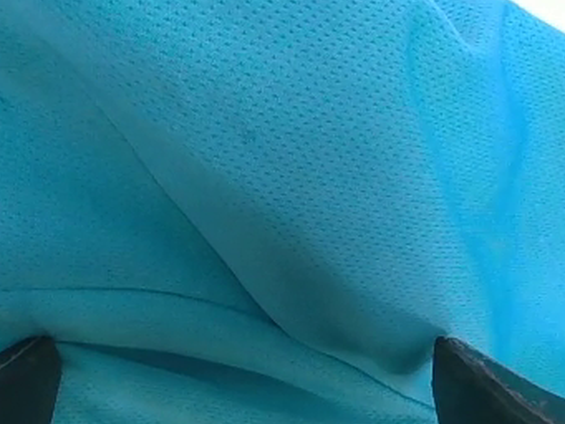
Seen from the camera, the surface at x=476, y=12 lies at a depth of 141 millimetres.
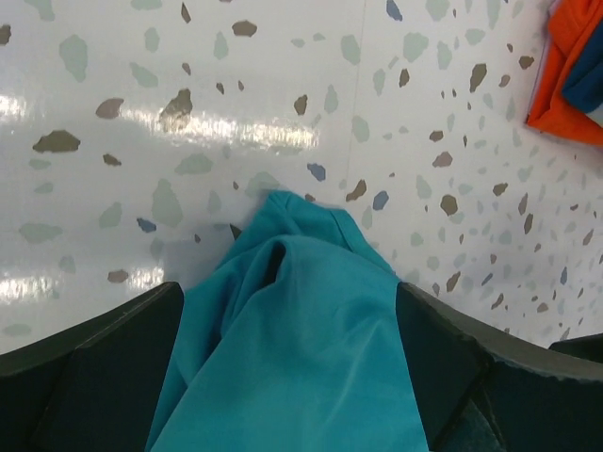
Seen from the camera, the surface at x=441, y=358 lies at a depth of 100 millimetres.
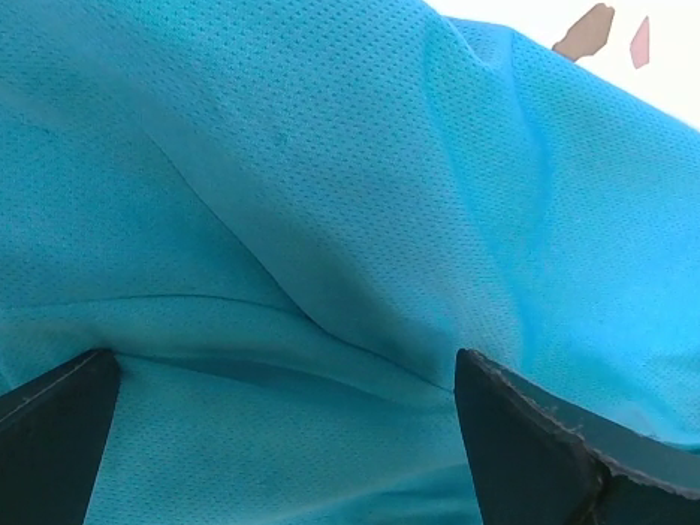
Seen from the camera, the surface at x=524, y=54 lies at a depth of 145 millimetres.
